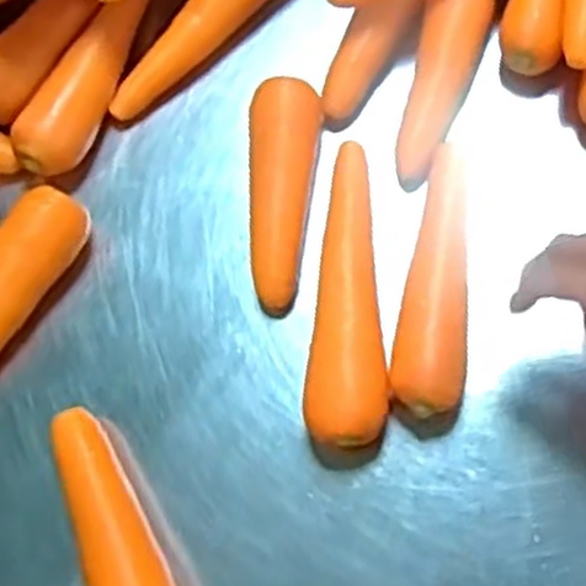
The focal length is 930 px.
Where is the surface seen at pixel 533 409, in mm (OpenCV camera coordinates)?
(139, 67, 534)

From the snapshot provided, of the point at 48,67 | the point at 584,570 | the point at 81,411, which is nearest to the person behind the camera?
the point at 584,570

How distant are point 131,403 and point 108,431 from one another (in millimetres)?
20

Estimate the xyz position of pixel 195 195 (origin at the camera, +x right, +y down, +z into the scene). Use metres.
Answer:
(-0.063, -0.064, 0.610)

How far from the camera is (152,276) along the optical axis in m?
0.601

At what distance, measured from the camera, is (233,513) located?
550mm

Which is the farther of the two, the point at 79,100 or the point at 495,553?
the point at 79,100

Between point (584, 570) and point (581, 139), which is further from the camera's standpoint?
point (581, 139)

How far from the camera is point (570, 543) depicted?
51.4cm

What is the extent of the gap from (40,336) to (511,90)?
0.341 metres

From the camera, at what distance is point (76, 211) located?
0.591 metres

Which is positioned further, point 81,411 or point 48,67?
point 48,67

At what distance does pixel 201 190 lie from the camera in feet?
2.000

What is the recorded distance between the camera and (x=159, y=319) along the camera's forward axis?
1.942 ft

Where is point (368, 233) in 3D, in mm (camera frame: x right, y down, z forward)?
(47, -37, 572)

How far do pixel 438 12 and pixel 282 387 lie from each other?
256 mm

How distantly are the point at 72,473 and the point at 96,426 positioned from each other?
0.030 meters

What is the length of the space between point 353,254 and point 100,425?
0.579 ft

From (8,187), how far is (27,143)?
0.163 ft

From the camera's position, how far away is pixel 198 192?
0.610 m

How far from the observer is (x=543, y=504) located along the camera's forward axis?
1.711ft

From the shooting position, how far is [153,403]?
0.577m

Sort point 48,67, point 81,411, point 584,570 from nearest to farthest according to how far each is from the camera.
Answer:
1. point 584,570
2. point 81,411
3. point 48,67
